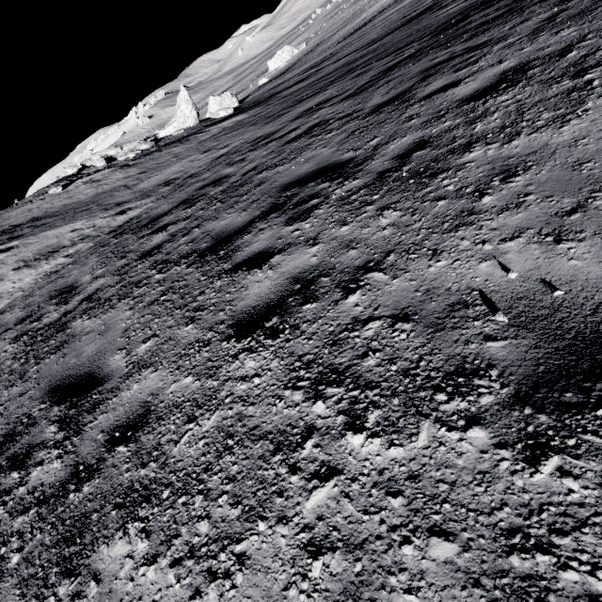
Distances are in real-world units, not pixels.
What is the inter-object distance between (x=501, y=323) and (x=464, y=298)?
0.27 meters

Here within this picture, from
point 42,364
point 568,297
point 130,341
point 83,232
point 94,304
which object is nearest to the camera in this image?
point 568,297

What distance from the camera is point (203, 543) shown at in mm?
1545

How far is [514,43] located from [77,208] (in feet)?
47.9

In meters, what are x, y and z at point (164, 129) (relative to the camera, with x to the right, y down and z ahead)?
(-9.97, -12.51, 21.94)

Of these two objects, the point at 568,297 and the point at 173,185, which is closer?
the point at 568,297

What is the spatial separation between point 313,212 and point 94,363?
10.3 feet

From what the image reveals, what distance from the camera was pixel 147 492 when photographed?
1.92m

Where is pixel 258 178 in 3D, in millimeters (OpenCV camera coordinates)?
(-845, -2425, 5945)

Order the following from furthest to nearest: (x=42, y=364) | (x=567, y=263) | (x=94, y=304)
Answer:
(x=94, y=304) → (x=42, y=364) → (x=567, y=263)

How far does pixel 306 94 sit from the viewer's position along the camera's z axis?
12172 mm

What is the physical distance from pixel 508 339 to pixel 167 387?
2485mm

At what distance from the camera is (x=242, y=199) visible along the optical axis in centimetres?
541

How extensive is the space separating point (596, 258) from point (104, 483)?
11.2ft

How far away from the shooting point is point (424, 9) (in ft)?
64.0

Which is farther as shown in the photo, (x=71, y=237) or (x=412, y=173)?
(x=71, y=237)

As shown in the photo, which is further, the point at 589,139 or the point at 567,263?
the point at 589,139

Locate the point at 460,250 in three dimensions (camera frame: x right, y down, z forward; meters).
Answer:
(1.12, -0.35, 2.12)

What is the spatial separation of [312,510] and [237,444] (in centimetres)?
63

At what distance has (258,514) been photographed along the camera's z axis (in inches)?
59.8

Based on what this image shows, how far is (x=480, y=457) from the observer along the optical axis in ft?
4.16

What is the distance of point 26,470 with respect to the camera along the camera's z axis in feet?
8.73

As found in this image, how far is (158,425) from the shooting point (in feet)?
7.52
